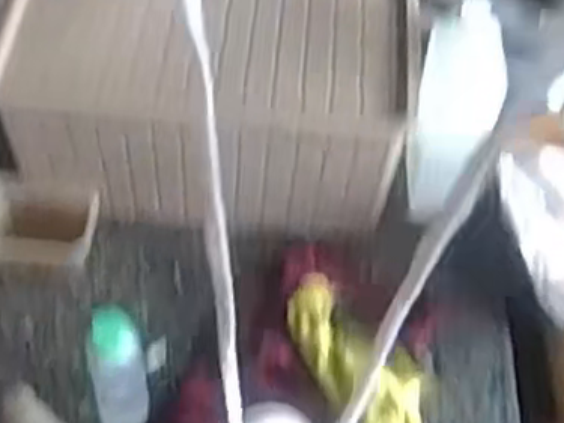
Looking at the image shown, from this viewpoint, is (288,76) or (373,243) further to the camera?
(373,243)

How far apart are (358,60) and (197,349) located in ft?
0.991

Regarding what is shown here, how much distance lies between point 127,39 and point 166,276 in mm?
227

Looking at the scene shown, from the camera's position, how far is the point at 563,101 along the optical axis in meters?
1.047

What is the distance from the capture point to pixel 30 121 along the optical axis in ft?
2.930

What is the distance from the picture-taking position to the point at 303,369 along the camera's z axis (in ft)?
2.879

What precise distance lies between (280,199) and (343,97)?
116 millimetres

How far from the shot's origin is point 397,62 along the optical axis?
2.961ft

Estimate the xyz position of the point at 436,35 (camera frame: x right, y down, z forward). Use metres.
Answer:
(0.147, -0.167, 0.930)

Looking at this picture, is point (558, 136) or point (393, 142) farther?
point (558, 136)

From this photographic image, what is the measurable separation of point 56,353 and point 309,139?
299 millimetres

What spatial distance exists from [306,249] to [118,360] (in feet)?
0.823

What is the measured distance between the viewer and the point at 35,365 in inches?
35.31

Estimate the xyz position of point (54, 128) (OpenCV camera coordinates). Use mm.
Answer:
(-210, -76, 899)

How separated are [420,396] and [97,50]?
42.4 cm

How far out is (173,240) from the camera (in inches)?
36.82

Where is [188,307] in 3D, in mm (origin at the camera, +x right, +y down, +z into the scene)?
(-88, 90, 939)

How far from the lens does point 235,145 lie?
2.903 feet

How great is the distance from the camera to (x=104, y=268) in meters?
0.947

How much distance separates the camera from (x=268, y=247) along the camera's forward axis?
94.3 cm

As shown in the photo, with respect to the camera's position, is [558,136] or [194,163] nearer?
[194,163]
